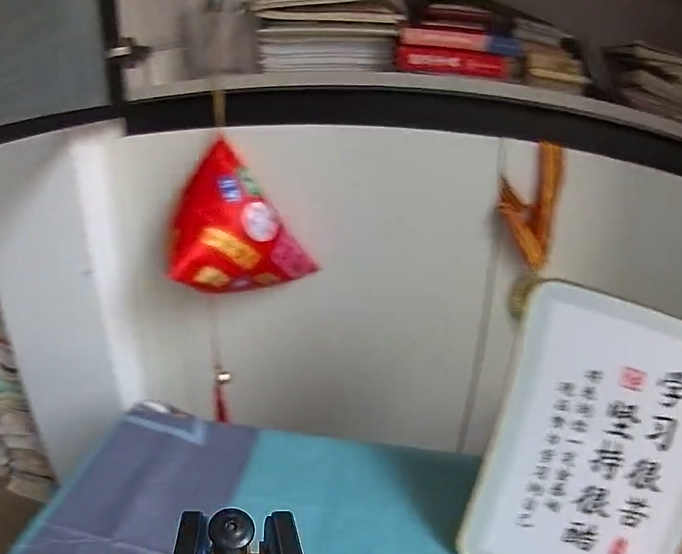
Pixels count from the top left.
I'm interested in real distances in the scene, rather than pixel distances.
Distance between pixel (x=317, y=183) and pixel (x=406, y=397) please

Estimated: 32.2 centimeters.

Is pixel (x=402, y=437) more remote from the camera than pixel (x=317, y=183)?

Yes.

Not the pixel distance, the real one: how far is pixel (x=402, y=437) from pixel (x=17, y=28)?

About 83.5 centimeters, straight-line.

